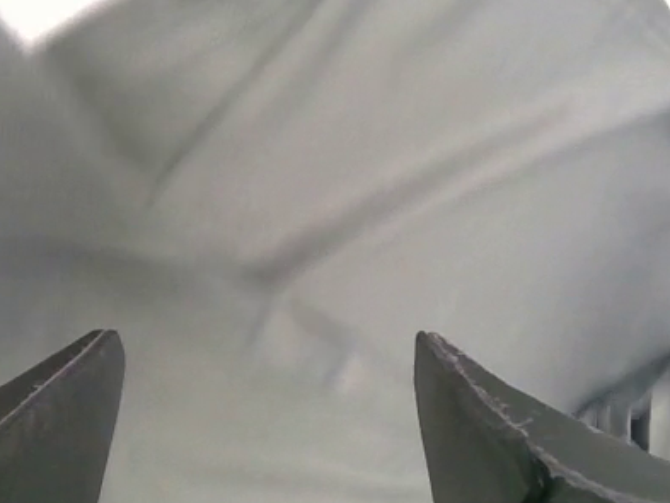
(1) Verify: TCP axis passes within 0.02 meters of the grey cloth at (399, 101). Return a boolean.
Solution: False
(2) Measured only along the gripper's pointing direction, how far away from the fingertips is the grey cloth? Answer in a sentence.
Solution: The grey cloth is 0.115 meters ahead.
